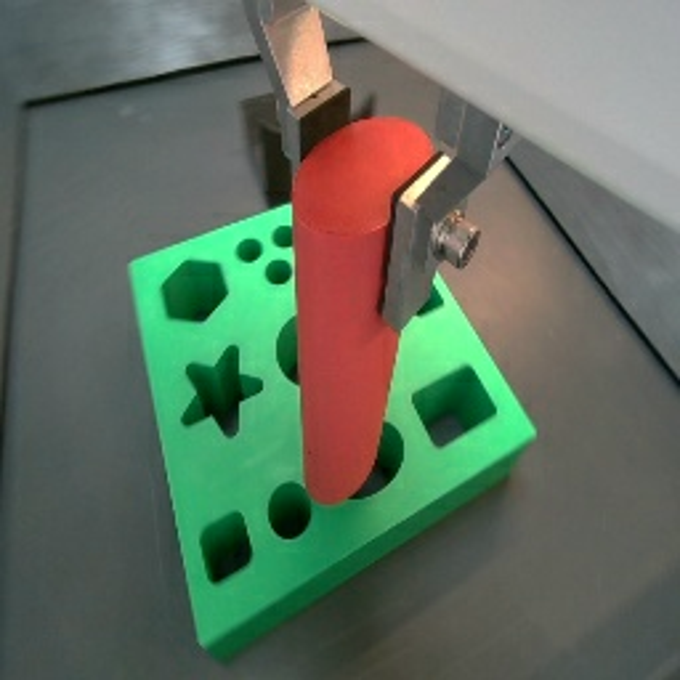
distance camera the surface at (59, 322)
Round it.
About 37 centimeters.
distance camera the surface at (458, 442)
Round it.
About 27 centimeters.
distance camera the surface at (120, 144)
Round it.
About 49 centimeters.
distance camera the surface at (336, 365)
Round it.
About 15 centimeters.
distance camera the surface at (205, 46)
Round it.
About 56 centimeters.
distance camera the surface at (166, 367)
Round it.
About 29 centimeters.
